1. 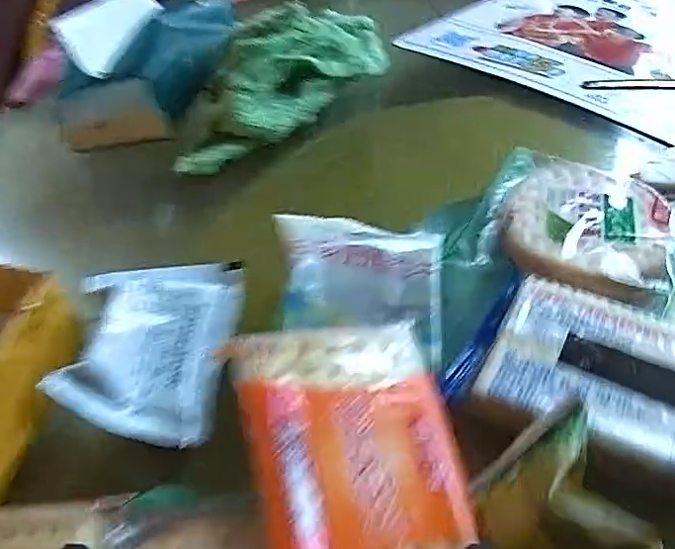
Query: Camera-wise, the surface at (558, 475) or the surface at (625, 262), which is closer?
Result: surface at (558, 475)
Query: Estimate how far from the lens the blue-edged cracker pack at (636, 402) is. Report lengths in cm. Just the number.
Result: 16.9
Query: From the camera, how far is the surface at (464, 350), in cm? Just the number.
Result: 20.1
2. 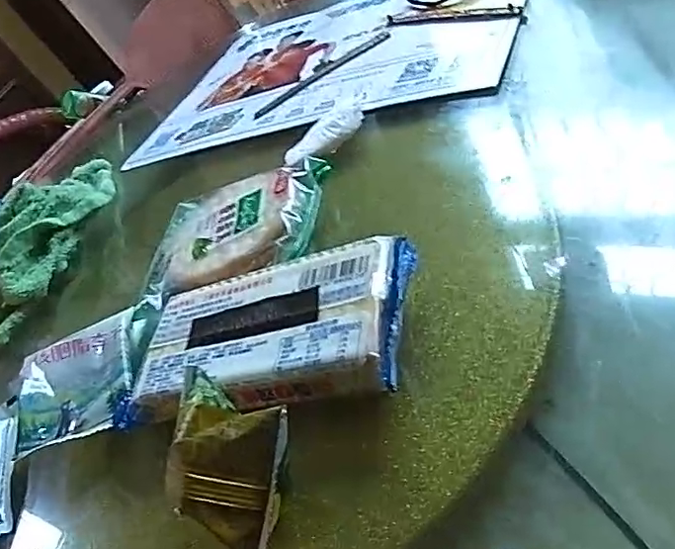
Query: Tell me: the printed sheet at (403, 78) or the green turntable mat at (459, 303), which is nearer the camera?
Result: green turntable mat
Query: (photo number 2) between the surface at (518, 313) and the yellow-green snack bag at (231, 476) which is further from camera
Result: surface at (518, 313)
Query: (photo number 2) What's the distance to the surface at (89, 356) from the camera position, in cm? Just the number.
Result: 26.9
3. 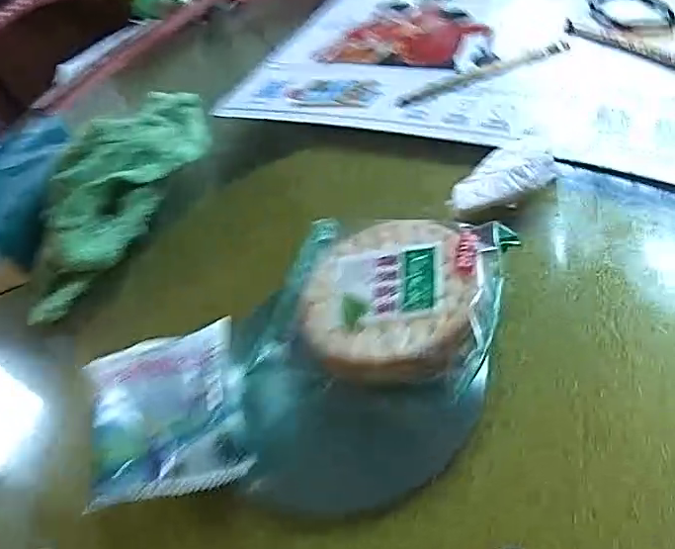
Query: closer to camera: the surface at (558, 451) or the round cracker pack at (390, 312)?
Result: surface at (558, 451)
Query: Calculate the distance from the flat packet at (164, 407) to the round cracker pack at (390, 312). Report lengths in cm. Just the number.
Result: 9.7
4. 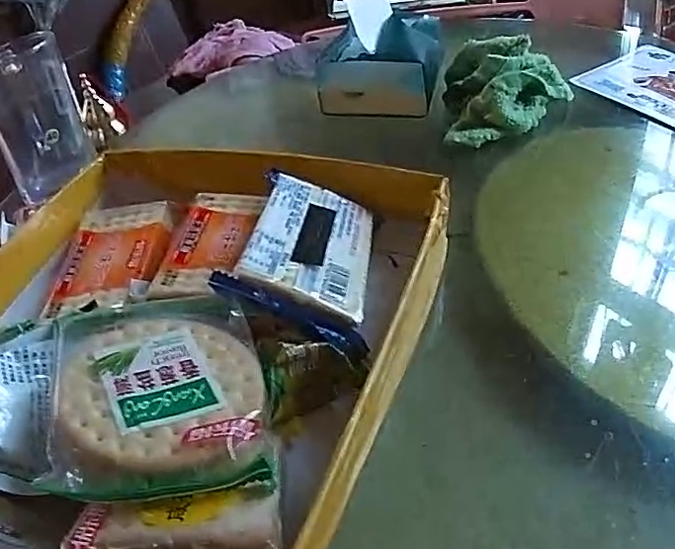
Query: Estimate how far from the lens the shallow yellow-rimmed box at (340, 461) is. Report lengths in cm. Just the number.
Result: 18.8
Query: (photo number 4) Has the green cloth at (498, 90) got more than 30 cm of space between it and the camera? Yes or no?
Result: Yes.
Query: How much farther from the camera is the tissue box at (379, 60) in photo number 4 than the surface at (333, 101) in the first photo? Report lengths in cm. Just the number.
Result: 6.8
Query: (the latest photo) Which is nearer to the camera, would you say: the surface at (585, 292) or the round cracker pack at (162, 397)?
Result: round cracker pack at (162, 397)
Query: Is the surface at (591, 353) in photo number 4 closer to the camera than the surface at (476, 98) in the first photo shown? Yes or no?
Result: Yes.
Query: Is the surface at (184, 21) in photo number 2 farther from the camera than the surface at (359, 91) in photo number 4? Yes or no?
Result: Yes.
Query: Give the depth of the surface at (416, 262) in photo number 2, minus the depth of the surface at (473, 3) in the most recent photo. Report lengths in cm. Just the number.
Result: -46.6
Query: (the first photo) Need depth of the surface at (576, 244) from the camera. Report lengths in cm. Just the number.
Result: 22.5
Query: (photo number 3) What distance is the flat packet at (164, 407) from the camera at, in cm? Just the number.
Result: 23.1
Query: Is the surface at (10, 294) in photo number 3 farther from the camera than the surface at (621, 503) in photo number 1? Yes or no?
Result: Yes.
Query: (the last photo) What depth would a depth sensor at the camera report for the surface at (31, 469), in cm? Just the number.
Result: 19.3
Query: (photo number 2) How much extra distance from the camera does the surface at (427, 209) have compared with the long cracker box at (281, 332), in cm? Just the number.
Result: 5.6
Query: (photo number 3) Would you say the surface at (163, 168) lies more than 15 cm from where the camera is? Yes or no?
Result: Yes.
